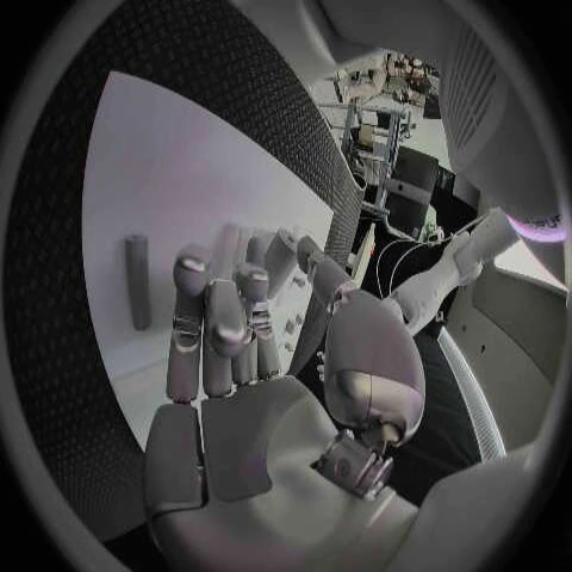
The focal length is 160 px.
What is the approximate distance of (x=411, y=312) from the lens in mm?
339

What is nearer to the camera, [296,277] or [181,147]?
[181,147]

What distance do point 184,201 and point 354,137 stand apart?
137.3cm

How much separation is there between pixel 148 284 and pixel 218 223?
7.0cm

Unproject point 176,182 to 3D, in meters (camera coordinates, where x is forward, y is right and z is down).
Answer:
(0.089, -0.073, -0.057)

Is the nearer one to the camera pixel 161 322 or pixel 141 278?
pixel 141 278

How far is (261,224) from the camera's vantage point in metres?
0.17

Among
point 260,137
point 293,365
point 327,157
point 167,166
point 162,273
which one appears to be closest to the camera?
point 167,166

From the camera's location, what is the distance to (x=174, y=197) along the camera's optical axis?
3.58 inches

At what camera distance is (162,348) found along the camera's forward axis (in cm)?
11.6

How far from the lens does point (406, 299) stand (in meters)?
0.36

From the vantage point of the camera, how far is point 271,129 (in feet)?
0.46

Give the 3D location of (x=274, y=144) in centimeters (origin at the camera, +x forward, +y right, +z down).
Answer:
(15.1, -0.8, -12.4)

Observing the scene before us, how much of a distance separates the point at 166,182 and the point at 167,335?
0.10 metres

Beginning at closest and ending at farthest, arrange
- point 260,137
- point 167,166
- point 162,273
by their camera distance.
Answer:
point 167,166 → point 162,273 → point 260,137

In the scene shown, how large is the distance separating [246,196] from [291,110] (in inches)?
4.34

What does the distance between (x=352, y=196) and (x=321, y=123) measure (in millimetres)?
307

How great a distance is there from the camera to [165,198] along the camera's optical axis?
0.09m

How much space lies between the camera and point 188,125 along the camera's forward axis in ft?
0.26

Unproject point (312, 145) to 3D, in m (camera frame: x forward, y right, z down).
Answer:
(0.209, 0.047, -0.172)

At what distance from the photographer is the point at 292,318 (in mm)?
352

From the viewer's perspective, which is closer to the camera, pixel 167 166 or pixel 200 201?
pixel 167 166

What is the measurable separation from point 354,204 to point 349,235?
0.10m
